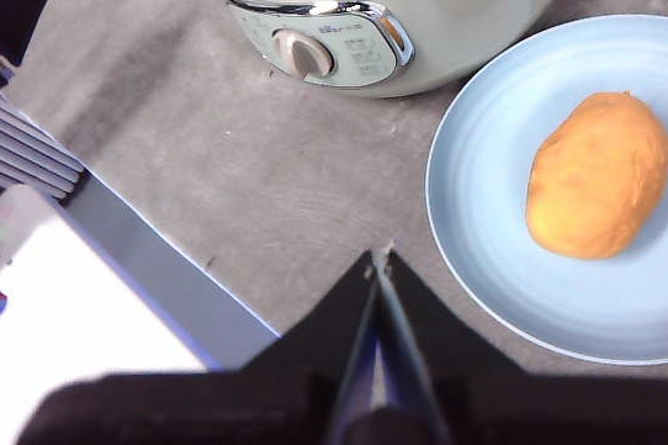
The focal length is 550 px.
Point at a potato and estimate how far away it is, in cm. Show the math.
Location: (598, 178)
Edge pixels: (548, 248), (647, 106)
Apparent span = √((647 - 548)² + (248 - 106)²) = 173 px
Physical span ≈ 8.8 cm
Depth = focal length · physical span / apparent span = 550 · 8.8 / 173 = 28.0 cm
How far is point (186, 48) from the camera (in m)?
0.508
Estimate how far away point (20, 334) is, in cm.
42.4
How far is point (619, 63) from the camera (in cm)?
33.9
